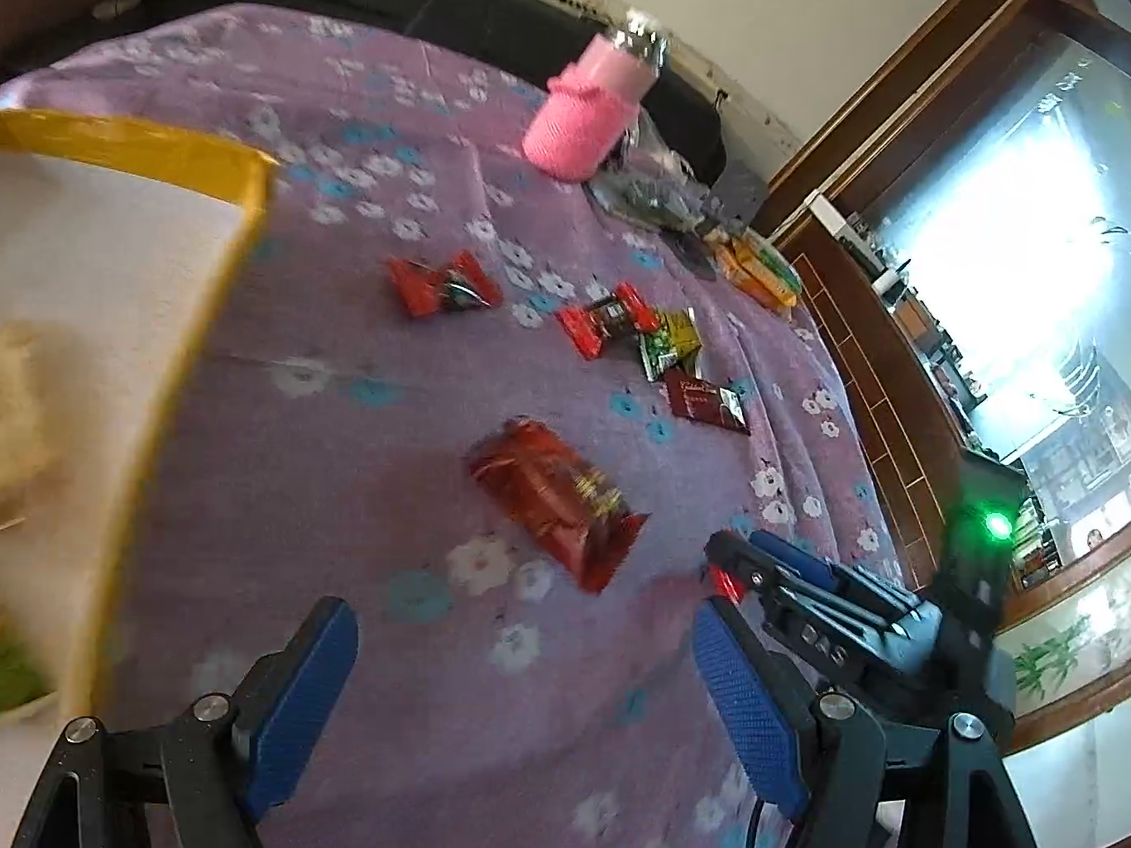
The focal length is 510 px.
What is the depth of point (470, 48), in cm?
102.8
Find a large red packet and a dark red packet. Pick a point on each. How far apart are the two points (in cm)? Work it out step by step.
Large red packet: at (557, 501), depth ≈ 19.5 cm
Dark red packet: at (707, 402), depth ≈ 33.1 cm
Gap in the image plane ≈ 12.6 cm
Depth gap = 33.1 - 19.5 = 13.6 cm
Total distance = √(gap in the image plane² + depth gap²) = √(12.6² + 13.6²) = 18.5 cm
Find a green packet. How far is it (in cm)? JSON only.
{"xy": [669, 340], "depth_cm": 31.8}
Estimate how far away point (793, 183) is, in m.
1.341
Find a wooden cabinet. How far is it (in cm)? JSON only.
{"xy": [904, 353], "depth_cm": 88.1}
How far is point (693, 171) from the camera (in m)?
1.368
